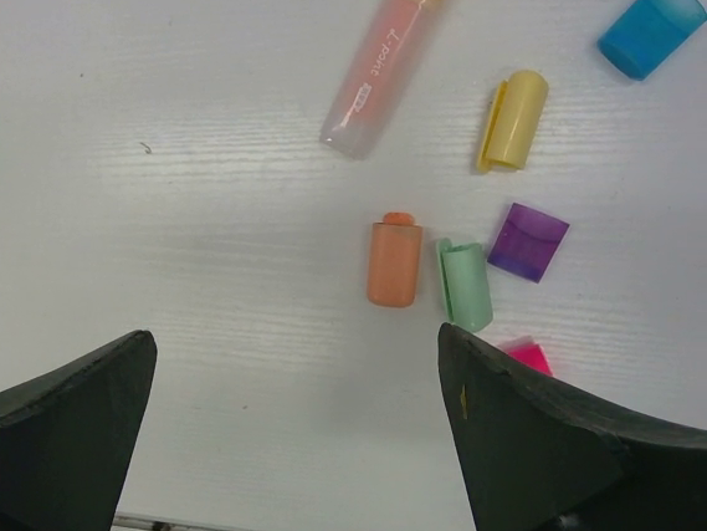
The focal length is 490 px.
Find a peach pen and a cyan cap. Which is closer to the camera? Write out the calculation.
Peach pen: at (382, 67), depth ≈ 22.0 cm
Cyan cap: at (661, 20), depth ≈ 19.8 cm
Comparison: 19.8 < 22.0
Closer to the camera: cyan cap
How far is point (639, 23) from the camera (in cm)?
20.1
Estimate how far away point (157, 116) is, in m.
0.26
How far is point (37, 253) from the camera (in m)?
0.29
